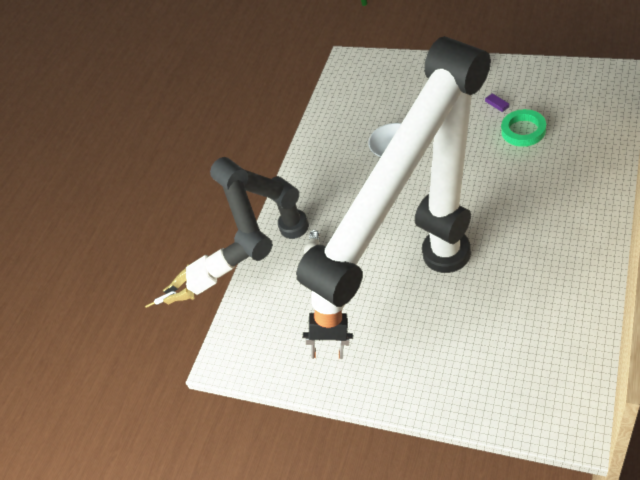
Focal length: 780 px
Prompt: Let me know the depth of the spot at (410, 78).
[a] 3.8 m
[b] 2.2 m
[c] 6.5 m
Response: [b] 2.2 m

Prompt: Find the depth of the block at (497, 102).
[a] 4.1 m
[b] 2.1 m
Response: [b] 2.1 m

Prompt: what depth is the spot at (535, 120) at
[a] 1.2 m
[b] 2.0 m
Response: [b] 2.0 m

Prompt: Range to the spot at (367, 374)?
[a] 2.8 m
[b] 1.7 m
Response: [b] 1.7 m

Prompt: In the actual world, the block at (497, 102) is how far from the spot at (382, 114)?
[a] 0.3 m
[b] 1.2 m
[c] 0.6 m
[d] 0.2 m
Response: [a] 0.3 m

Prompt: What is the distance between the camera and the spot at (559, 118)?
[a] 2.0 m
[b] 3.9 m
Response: [a] 2.0 m

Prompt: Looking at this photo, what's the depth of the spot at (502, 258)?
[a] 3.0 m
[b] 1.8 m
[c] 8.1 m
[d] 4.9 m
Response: [b] 1.8 m

